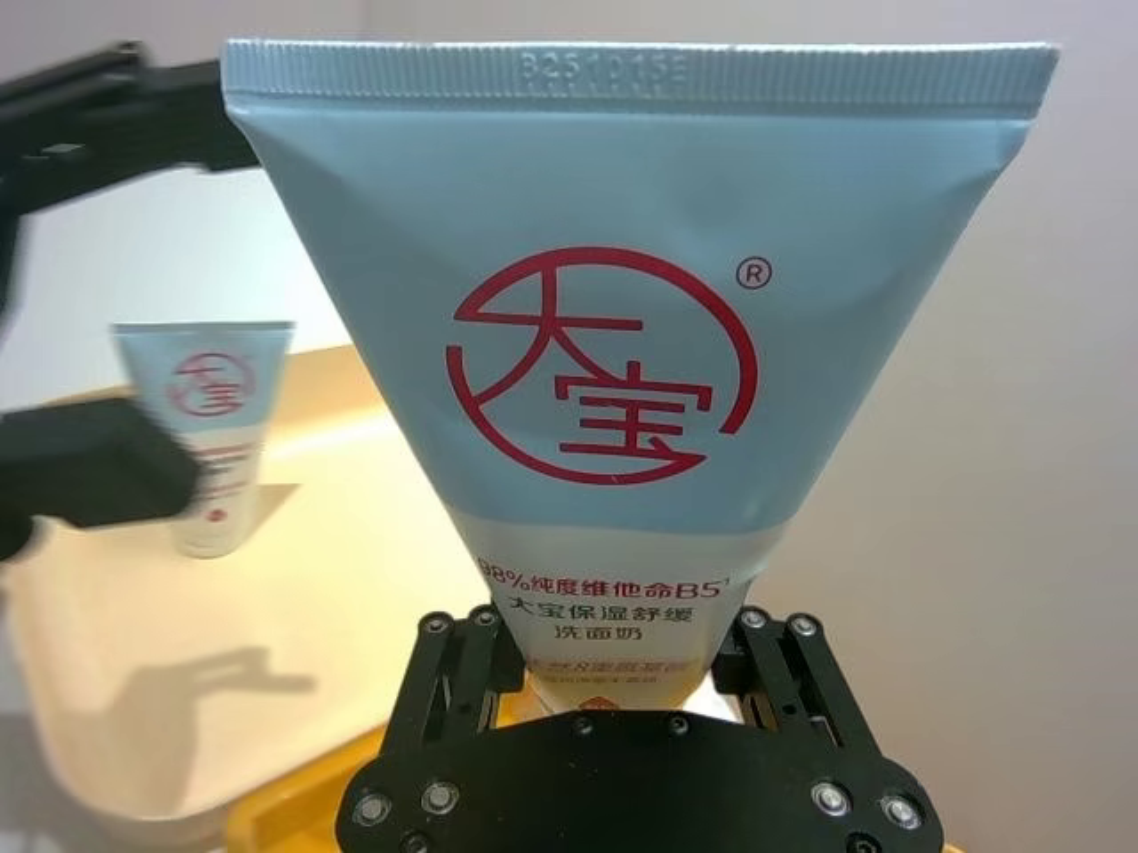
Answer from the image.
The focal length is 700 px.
**Could you tell me the width of the red round logo at column 630, row 413? Roughly is fine.**
~4 cm

**Estimate the distance that separates the red round logo at column 630, row 413 and the small tray at column 191, row 679. Roughly is fine.**
~39 cm

